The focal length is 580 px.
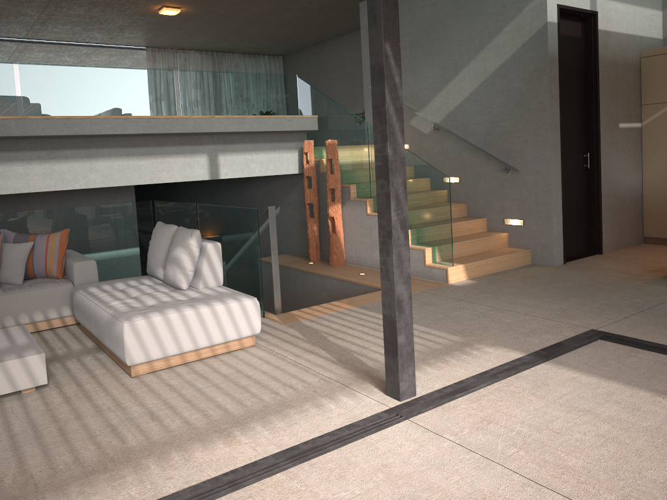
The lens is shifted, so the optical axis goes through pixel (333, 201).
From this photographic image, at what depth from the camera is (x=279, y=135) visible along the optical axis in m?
7.75

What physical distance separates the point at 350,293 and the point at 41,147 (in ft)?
12.1

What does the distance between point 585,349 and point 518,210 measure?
10.4 feet

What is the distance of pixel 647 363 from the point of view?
11.9 feet

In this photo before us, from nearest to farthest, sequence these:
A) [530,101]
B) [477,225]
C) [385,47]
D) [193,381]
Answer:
1. [385,47]
2. [193,381]
3. [530,101]
4. [477,225]

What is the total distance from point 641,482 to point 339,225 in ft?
17.0

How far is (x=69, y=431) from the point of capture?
3.09m

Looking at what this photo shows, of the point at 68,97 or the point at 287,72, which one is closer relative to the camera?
the point at 68,97

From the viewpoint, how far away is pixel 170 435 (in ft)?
9.77

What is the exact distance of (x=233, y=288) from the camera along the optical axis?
5.58 metres

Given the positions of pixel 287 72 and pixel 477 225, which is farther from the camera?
pixel 287 72

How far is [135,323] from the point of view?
12.4 feet

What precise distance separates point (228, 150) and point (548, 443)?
5.47 m

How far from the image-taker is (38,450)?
2889 mm

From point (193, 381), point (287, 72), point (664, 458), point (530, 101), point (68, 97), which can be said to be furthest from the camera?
point (287, 72)

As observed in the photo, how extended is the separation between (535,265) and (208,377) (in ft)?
14.3

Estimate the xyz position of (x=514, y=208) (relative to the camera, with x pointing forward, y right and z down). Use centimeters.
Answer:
(698, 220, 8)

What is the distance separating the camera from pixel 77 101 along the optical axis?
6184mm

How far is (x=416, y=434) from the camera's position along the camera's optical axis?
9.46ft

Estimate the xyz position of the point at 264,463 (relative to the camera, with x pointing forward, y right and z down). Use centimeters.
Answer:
(264, -32, 120)

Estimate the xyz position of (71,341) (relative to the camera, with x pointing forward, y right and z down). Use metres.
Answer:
(4.73, -2.16, 1.15)

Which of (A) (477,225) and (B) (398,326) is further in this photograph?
(A) (477,225)

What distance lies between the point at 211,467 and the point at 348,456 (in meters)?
0.63
